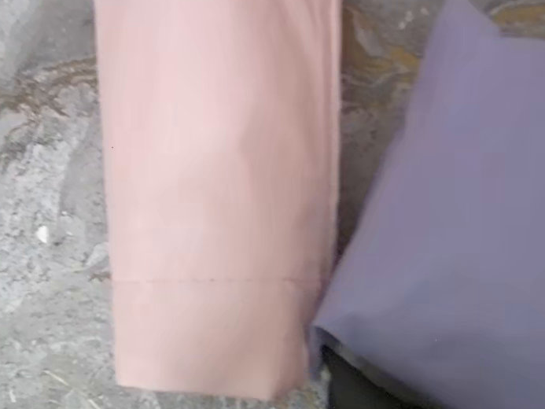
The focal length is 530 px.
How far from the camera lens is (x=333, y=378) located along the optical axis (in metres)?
0.13

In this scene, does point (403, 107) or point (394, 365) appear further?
point (403, 107)

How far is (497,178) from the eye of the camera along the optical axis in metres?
0.11

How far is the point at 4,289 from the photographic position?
196 millimetres

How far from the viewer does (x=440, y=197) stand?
0.378ft

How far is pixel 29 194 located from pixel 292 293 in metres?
0.12

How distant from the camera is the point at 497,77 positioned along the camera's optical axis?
4.71 inches

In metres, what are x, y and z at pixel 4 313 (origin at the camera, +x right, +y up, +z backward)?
(-0.105, -0.040, -0.195)

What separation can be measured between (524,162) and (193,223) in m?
0.07

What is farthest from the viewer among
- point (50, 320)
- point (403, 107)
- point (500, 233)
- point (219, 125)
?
point (50, 320)

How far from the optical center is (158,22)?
0.446 ft

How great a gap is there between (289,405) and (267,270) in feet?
0.16

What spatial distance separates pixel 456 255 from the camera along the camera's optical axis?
0.366 ft

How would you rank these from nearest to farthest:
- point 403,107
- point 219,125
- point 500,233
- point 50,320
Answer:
point 500,233 < point 219,125 < point 403,107 < point 50,320

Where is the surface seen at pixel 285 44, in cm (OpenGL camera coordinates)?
(0.2, 3.5, -13.4)

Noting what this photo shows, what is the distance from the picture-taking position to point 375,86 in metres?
0.16

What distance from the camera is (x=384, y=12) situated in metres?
0.16

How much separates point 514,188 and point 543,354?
3.1cm

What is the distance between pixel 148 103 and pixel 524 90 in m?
0.08

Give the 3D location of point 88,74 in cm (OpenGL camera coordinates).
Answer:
(-6.7, 4.3, -19.5)

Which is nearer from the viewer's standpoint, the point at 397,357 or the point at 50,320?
the point at 397,357

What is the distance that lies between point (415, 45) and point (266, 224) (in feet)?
0.22
